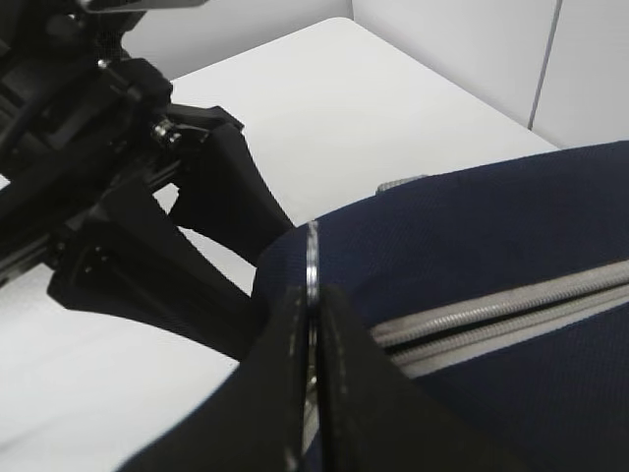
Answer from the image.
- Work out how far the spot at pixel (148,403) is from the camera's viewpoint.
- About 399mm.
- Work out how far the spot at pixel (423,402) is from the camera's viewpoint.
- About 72mm.
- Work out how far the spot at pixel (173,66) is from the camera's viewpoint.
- About 812mm.
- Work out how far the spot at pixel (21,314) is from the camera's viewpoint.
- About 479mm.
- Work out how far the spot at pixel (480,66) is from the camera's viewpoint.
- About 613mm.
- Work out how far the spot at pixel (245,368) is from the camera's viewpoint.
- About 82mm.
